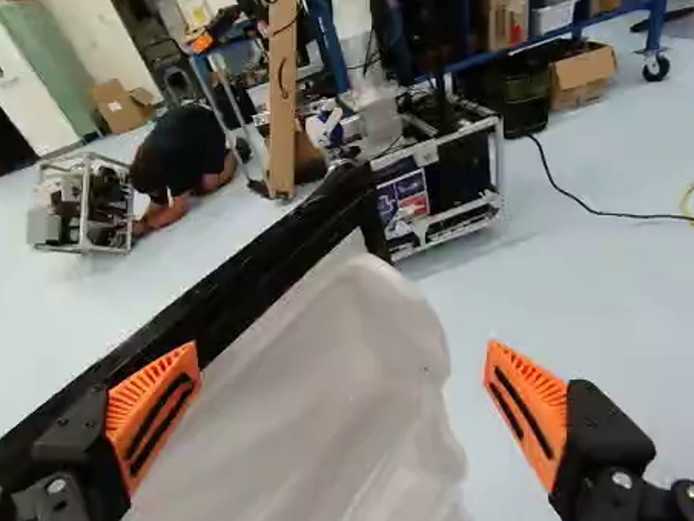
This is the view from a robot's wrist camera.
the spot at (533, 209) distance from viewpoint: 151 centimeters
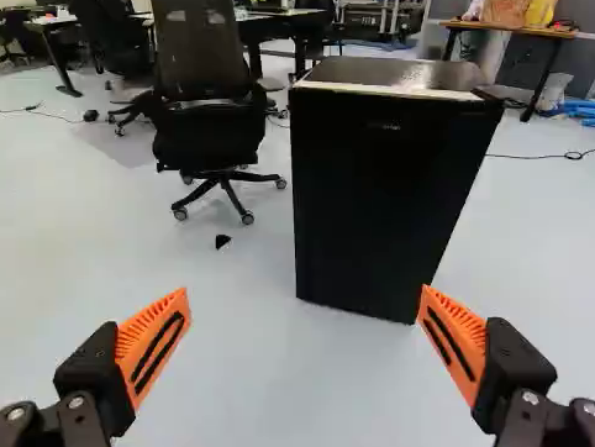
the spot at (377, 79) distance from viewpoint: 74 centimeters
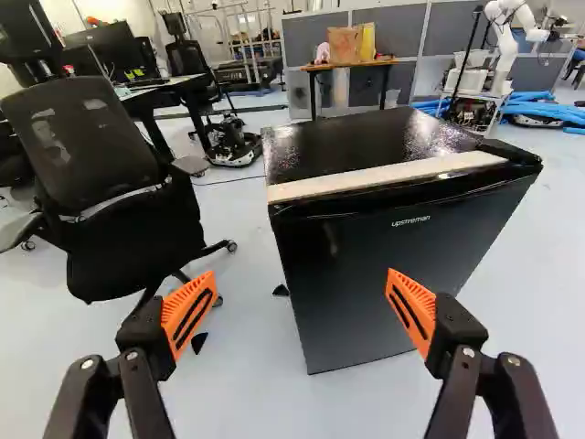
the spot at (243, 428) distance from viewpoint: 72 centimeters
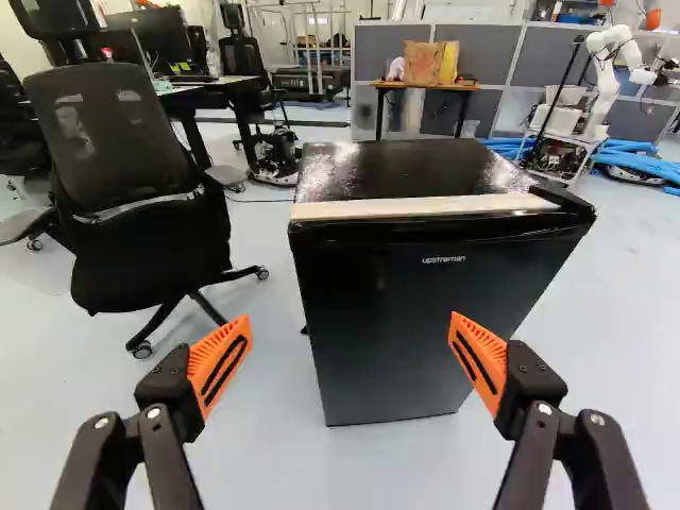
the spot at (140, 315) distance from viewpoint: 120 centimeters
